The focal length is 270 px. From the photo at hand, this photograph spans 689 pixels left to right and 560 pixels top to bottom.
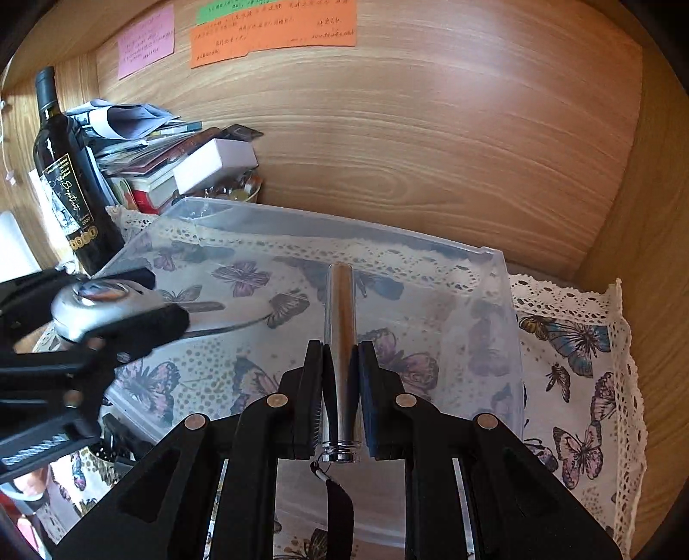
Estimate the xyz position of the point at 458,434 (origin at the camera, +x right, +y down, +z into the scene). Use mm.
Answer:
(37, 45, 66)

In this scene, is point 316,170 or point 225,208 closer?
point 225,208

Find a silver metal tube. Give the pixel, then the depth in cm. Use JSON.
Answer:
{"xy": [340, 310], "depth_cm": 12.9}

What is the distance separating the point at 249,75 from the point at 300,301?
252 mm

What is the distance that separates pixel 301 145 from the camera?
0.862 ft

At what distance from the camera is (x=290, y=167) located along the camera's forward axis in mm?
284

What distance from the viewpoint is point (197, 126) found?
25.8cm

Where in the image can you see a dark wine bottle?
[64,181]

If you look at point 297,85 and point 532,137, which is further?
point 297,85

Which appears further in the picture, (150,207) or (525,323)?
(150,207)

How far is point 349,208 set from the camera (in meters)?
0.300

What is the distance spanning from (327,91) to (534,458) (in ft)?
0.985

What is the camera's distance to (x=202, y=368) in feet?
0.539

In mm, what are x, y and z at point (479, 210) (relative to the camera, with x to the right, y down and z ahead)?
(152, -81, 252)

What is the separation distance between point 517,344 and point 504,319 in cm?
1.9

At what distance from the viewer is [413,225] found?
29.0 centimetres

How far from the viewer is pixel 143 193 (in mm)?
226

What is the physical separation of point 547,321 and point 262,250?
28.6 centimetres

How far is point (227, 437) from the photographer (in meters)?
0.066

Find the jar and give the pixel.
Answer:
[103,301]
